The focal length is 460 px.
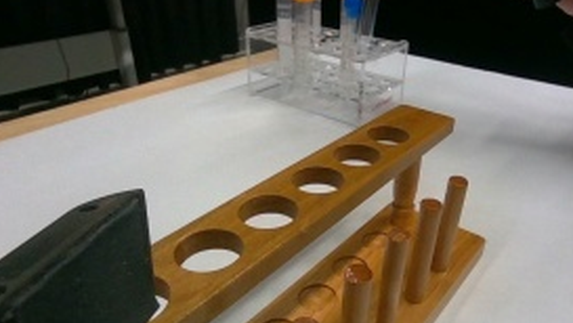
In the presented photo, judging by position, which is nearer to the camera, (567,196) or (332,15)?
(567,196)

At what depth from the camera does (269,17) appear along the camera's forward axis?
63.82 inches

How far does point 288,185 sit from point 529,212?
0.217 meters

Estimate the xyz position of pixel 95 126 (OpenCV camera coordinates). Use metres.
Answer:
(-0.183, -0.033, 0.464)

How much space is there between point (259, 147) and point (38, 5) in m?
1.919

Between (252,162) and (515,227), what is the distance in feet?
0.699

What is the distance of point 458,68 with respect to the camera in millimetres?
628

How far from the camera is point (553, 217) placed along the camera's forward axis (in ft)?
1.009

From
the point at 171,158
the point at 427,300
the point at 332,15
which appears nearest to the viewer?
the point at 427,300

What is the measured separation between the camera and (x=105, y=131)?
1.499ft

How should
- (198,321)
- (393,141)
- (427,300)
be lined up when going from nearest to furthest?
(198,321) < (427,300) < (393,141)

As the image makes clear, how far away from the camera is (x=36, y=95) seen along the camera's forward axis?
84.30 inches

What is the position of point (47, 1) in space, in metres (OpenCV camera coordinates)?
(-0.958, -0.645, 1.984)

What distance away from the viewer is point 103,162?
0.399 meters

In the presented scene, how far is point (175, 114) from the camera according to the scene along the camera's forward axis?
0.491 metres

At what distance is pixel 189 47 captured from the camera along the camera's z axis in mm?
2677

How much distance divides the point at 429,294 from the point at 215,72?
0.530 metres

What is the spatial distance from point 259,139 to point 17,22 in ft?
6.161

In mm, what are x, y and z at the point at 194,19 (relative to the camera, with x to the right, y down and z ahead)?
(-503, -783, 2651)

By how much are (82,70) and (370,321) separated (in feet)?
6.117

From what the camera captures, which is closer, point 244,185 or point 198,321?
point 198,321

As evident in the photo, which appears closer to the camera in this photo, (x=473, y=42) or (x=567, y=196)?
(x=567, y=196)

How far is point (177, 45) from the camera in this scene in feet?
8.571
